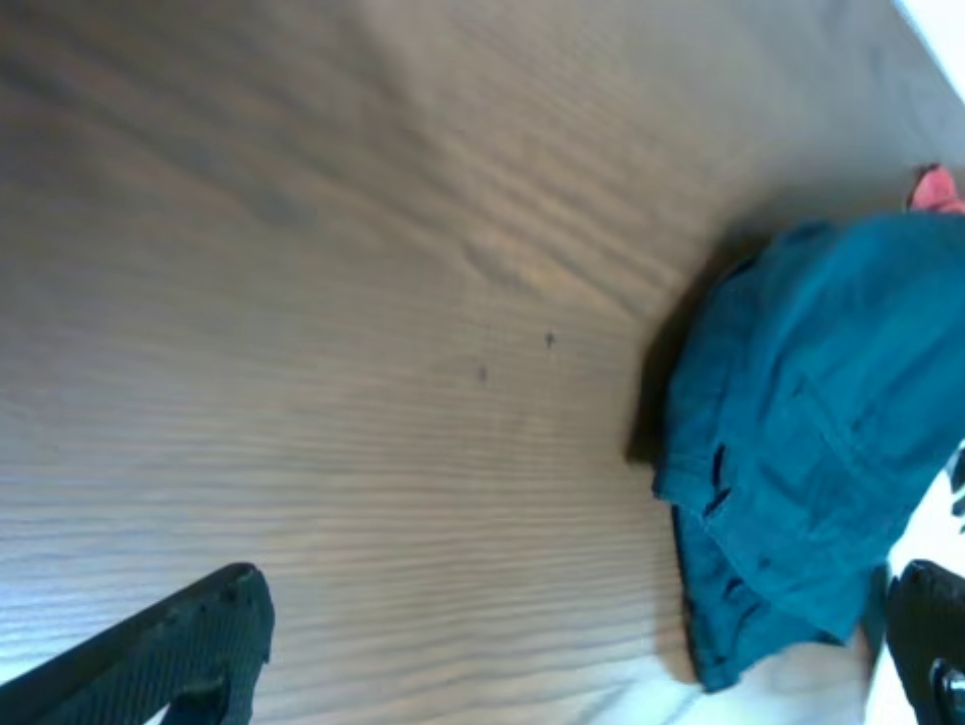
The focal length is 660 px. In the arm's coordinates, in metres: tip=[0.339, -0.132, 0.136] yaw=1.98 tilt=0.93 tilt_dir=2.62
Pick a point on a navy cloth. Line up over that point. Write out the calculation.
Navy cloth: at (870, 335)
Where the gripper would land: (221, 490)
Offset right in the picture ≈ 0.304 m
Offset up in the picture ≈ 0.064 m
Picture right, in the arm's axes = (cos(yaw), sin(yaw)) = (cos(1.98), sin(1.98)) = (-0.398, 0.917)
Picture up, in the arm's axes = (-sin(yaw), cos(yaw)) = (-0.917, -0.398)
Move = offset right · picture right + offset up · picture up = 0.304 · (-0.398, 0.917) + 0.064 · (-0.917, -0.398) = (-0.180, 0.253) m
Target = tip + move = (0.339, -0.132) + (-0.180, 0.253) = (0.159, 0.121) m
Distance to move = √((-0.180)² + 0.253²) = 0.310 m
Already lined up (within 0.02 m)? 0.310 ≥ 0.02, so no
